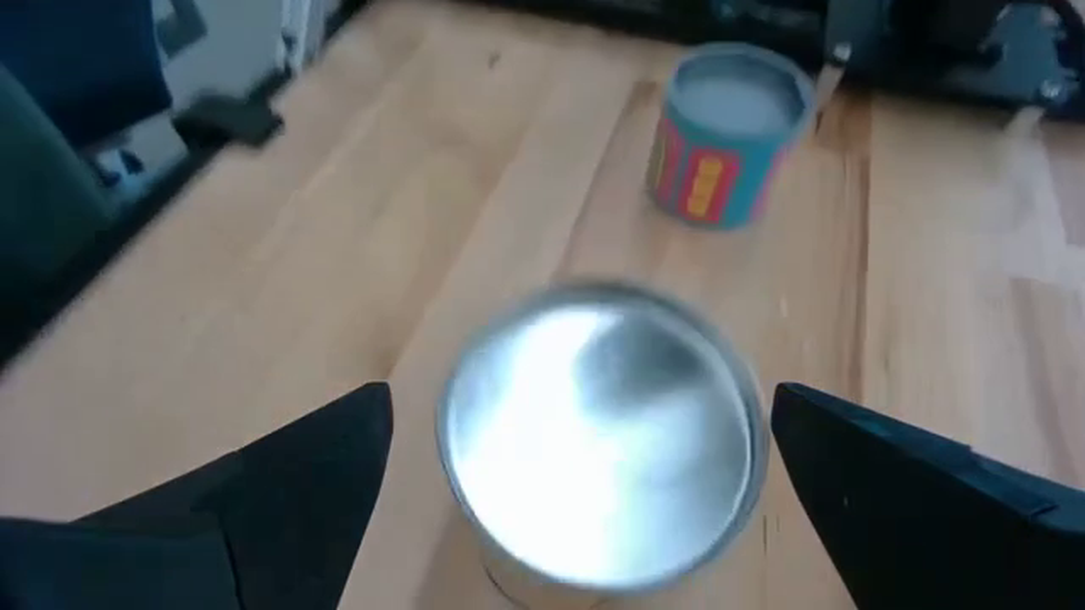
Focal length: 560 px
Tell me how wide the silver-topped can is.
2.7 inches

Can you tell how far the silver-topped can is from the camera?
4.7 inches

